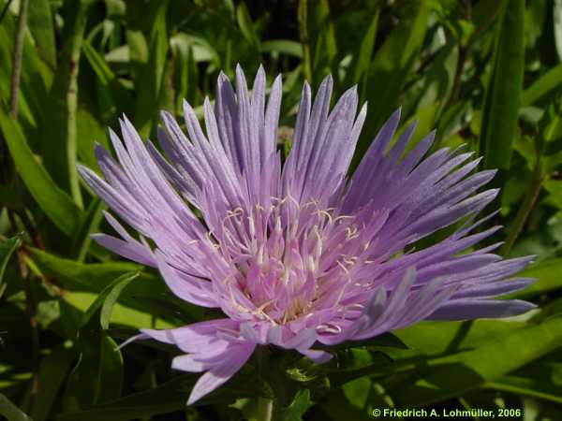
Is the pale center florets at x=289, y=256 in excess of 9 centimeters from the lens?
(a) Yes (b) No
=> a
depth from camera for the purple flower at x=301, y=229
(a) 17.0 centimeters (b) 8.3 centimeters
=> a
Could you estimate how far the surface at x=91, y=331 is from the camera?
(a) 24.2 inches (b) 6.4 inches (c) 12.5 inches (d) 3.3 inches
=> b
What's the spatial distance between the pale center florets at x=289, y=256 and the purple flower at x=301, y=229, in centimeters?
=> 0.7 centimeters.
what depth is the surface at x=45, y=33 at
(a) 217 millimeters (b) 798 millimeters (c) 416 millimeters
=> a
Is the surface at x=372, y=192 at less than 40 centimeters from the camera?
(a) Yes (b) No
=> a
